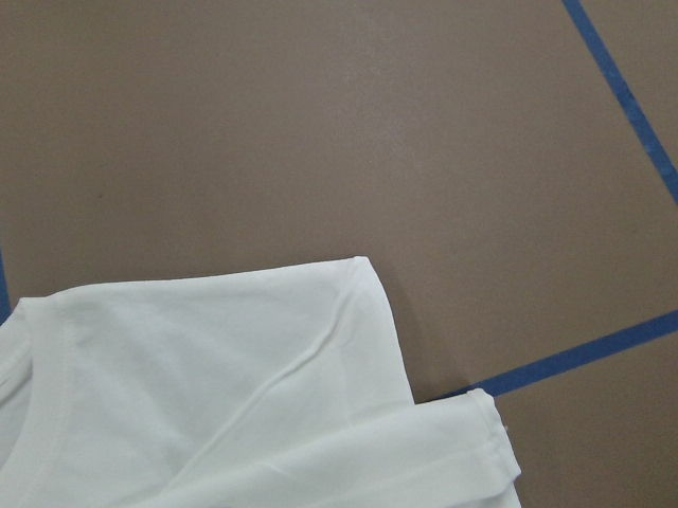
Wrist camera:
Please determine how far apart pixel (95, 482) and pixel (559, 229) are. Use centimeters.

~29.1 cm

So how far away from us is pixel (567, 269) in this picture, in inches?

~10.7 in

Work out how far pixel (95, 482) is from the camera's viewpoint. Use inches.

~10.3 in

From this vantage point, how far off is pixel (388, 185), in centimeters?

~29.3 cm

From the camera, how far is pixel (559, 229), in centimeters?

~27.8 cm

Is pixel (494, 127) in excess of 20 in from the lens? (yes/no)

No

